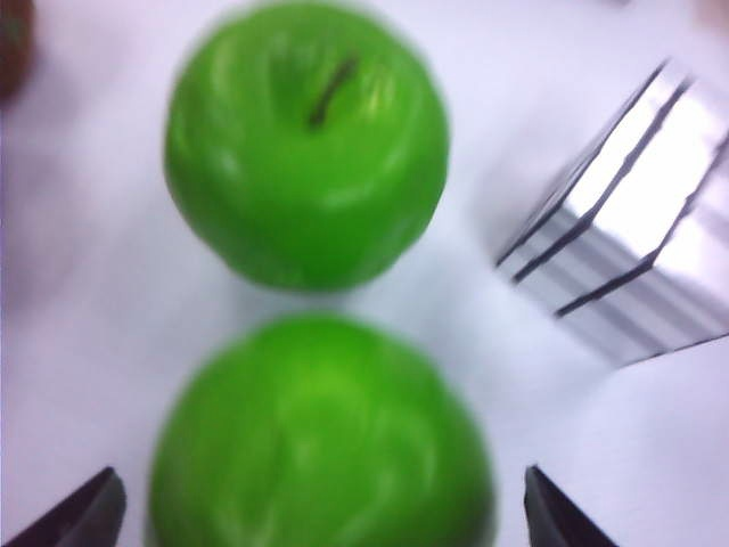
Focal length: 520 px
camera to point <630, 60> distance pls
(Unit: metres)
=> 0.22 metres
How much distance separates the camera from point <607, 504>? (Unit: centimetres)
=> 17 centimetres
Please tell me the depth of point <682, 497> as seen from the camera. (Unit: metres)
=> 0.17 metres
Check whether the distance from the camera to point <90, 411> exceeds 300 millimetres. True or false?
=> False
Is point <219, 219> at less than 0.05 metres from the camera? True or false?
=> False
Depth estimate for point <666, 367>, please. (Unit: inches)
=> 7 inches
